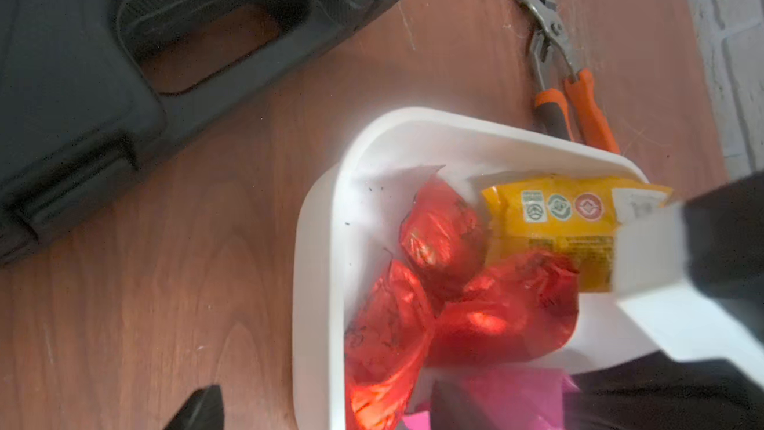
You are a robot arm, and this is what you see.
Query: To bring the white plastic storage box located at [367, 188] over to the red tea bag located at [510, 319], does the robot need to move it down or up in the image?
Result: Down.
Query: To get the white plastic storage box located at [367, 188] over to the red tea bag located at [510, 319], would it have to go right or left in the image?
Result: Right.
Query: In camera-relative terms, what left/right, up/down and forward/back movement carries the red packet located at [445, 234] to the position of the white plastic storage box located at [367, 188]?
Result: 4.1cm to the left, 2.3cm up and 1.1cm forward.
